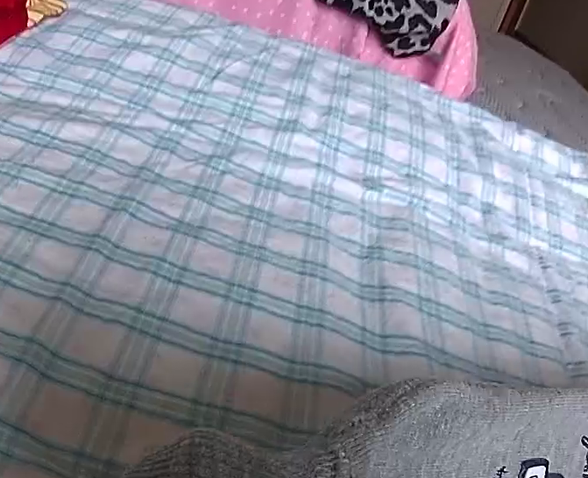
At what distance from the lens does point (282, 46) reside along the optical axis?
45.7 cm

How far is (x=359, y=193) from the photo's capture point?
1.150ft

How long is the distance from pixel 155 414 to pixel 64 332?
0.048m

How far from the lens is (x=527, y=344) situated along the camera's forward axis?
0.942 feet

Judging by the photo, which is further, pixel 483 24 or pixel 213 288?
pixel 483 24

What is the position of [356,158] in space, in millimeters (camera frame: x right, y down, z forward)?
(44, -57, 377)

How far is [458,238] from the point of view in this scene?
354 millimetres

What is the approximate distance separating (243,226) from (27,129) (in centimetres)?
13.9

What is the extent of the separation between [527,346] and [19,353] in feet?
0.855

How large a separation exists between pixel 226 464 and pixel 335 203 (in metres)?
0.243

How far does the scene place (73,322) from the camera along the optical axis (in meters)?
0.193

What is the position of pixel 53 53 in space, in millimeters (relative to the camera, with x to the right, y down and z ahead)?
(-170, -140, 347)

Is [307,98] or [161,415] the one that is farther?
[307,98]

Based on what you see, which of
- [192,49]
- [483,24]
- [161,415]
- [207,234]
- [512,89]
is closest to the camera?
[161,415]

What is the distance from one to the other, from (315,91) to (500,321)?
224 millimetres

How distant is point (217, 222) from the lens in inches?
10.97

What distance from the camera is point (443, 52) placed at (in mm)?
812

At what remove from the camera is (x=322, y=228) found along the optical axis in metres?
0.307

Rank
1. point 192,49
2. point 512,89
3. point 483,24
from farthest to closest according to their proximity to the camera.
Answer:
point 483,24 > point 512,89 > point 192,49

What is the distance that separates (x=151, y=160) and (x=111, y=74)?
99 mm

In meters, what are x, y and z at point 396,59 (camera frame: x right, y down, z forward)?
(0.163, -0.287, 0.813)

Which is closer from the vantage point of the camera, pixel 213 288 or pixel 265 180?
pixel 213 288

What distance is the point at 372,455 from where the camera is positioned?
130 millimetres
